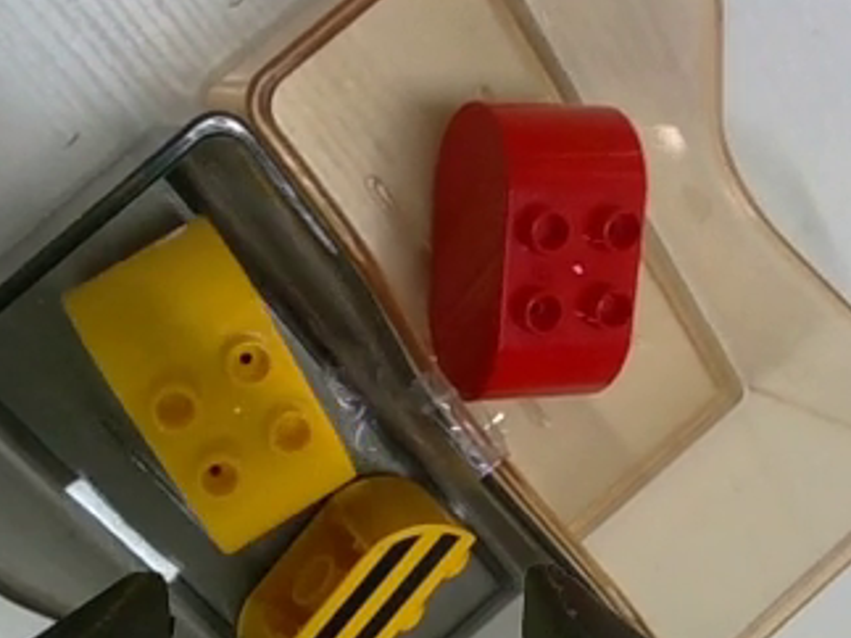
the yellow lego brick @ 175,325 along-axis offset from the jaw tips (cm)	6
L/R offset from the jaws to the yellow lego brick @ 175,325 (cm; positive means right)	-3
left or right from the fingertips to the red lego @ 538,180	right
